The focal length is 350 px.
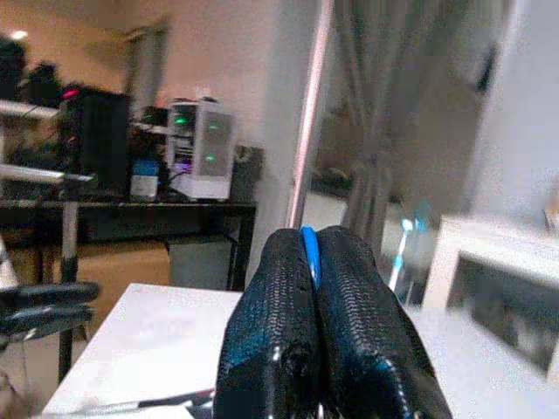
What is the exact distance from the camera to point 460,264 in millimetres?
926

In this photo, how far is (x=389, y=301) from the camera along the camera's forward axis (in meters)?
0.064

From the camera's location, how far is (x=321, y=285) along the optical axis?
0.236ft

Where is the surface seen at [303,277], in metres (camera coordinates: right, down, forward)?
(0.005, 0.014, 0.070)

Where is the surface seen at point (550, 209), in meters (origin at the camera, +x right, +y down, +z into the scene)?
(0.794, 0.008, 1.020)

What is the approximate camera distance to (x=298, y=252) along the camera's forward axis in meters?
0.079

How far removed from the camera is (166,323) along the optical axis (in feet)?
1.885

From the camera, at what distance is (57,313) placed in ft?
0.949

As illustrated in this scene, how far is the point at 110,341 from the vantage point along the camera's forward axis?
505 millimetres

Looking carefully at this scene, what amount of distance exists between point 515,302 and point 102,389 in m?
0.891

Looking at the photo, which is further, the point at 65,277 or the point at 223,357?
the point at 65,277

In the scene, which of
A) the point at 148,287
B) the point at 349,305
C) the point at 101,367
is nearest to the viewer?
the point at 349,305

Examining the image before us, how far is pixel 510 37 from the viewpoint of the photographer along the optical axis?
46.98 inches

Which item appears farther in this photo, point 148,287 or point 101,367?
point 148,287

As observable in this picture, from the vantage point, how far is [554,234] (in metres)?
0.998

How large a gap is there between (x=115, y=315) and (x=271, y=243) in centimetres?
58.3

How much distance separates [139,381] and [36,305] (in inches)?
7.74

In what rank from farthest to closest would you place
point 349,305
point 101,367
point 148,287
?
point 148,287 > point 101,367 > point 349,305

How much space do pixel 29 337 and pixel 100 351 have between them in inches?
9.06

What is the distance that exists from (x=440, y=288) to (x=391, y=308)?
1.011m

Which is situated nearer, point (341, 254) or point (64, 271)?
point (341, 254)

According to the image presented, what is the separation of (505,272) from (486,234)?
10.2 centimetres

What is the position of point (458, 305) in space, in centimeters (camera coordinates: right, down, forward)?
(48.9, 27.1, 95.1)
